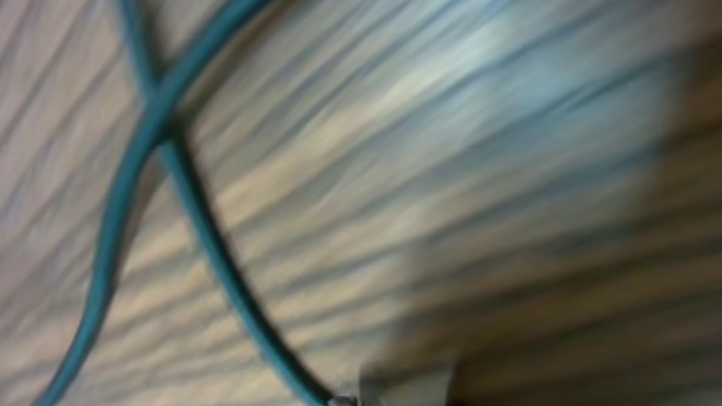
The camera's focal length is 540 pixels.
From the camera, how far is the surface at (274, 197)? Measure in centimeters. approximately 9.6 centimeters
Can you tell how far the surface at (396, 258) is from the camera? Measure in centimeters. approximately 8.8 centimeters
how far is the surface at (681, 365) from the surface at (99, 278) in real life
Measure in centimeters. approximately 11.8 centimeters
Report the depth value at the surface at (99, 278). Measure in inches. approximately 5.0 inches
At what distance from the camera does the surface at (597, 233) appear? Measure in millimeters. approximately 71 millimeters
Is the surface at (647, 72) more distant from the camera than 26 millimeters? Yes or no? yes
